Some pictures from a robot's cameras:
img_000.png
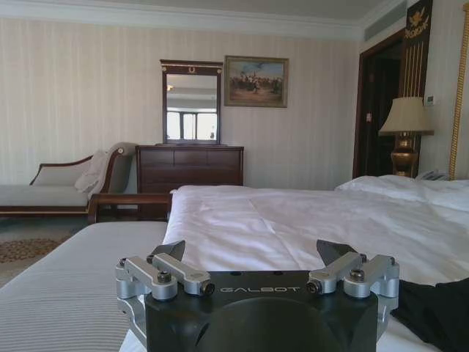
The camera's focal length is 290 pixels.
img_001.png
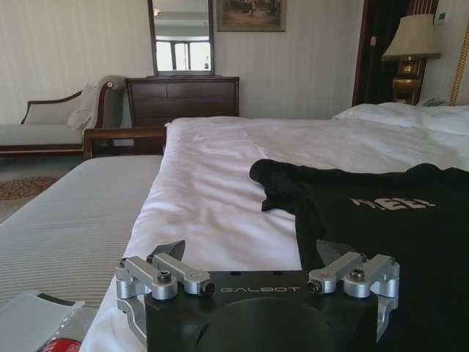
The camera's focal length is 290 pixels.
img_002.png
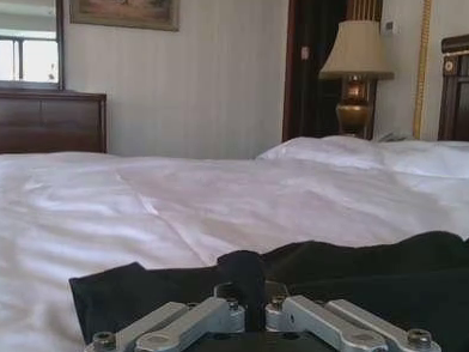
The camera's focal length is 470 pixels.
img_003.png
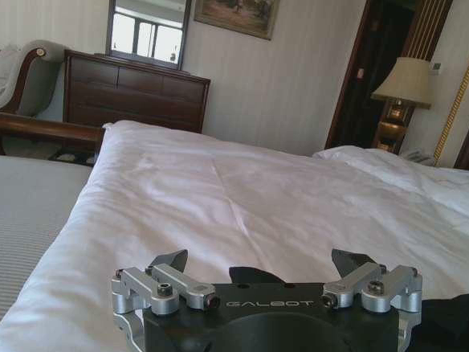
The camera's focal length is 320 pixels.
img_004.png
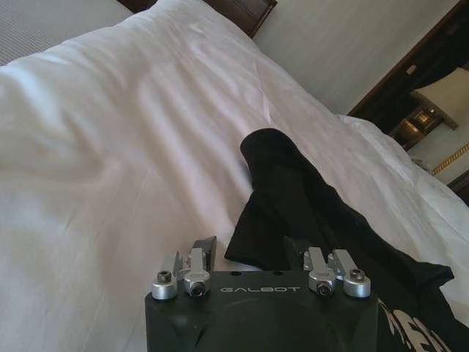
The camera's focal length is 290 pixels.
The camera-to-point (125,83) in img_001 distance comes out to 9.5 ft.
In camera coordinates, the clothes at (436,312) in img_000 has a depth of 1.3 ft.
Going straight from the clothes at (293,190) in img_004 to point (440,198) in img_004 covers 3.5 ft.
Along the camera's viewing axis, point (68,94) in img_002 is 9.6 ft out.
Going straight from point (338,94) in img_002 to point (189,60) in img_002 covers 4.2 ft.
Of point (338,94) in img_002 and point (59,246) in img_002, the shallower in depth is point (59,246) in img_002.
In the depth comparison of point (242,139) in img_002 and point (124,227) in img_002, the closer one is point (124,227) in img_002.
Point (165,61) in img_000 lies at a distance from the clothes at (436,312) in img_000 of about 11.6 ft.
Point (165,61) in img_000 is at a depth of 11.0 ft.
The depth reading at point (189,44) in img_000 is 11.4 ft.
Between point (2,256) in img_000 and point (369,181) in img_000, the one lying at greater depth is point (2,256) in img_000.
